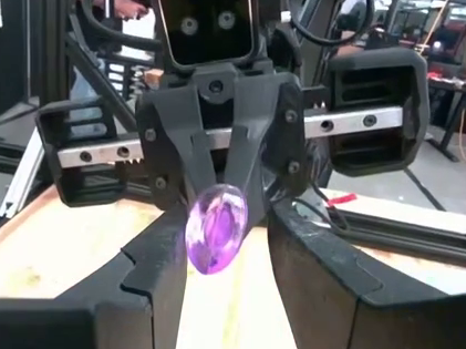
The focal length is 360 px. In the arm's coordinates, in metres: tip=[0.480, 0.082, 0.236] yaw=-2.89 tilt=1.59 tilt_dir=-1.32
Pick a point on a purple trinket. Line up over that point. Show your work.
Purple trinket: pixel (216, 227)
Going straight down, the gripper lands at: (237, 224)
Gap right in the image ≈ -0.007 m
Gap up in the image ≈ -0.011 m
Image right, in the arm's axes = (cos(yaw), sin(yaw)) = (cos(-2.89), sin(-2.89)) = (-0.969, -0.249)
Image up, in the arm's axes = (-sin(yaw), cos(yaw)) = (0.249, -0.969)
Move = gap right × image right + gap up × image up = -0.007 × (-0.969, -0.249) + (-0.011) × (0.249, -0.969) = (0.004, 0.012) m
Target = tip + move = (0.480, 0.082) + (0.004, 0.012) = (0.484, 0.094) m
Length of the move = √(0.004² + 0.012²) = 0.013 m
Lined up to begin with (within 0.02 m)? 0.013 < 0.02, so yes
